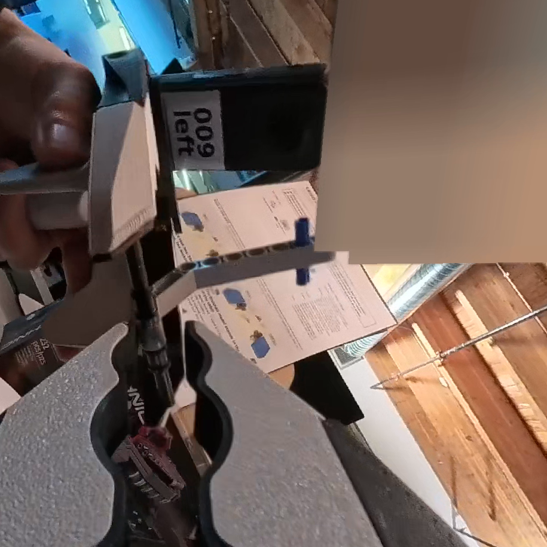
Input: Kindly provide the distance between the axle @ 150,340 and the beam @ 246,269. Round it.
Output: About 4 centimetres, straight-line.
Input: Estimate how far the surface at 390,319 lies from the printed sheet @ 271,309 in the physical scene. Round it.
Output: Approximately 22 centimetres.
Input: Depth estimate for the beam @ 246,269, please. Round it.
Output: Depth: 17 centimetres.
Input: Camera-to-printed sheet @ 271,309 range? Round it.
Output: Approximately 69 centimetres.
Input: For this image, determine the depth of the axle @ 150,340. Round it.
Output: It's roughly 14 centimetres from the lens.
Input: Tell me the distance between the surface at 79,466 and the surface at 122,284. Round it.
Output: About 13 centimetres apart.
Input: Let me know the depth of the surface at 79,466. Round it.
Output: It's about 7 centimetres away.
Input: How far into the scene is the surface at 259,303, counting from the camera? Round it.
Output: Around 68 centimetres.
